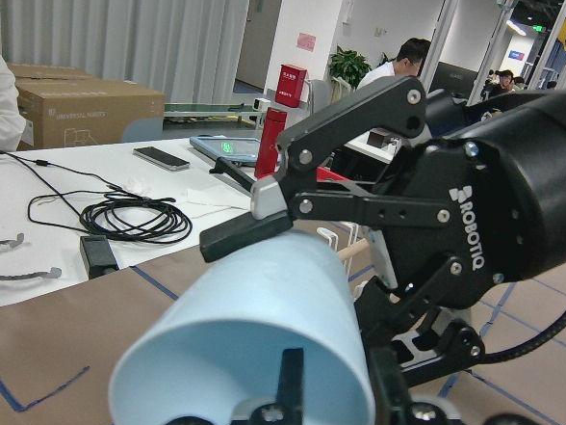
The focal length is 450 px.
Compute the depth of the white cup at [274, 297] in camera coordinates. Measure in metres.
Approximately 0.145 meters.
In which direction and by how much should the end effector translate sideways to align with the white cup at [274, 297]? Measure in metres.
Maybe 0.024 meters left.
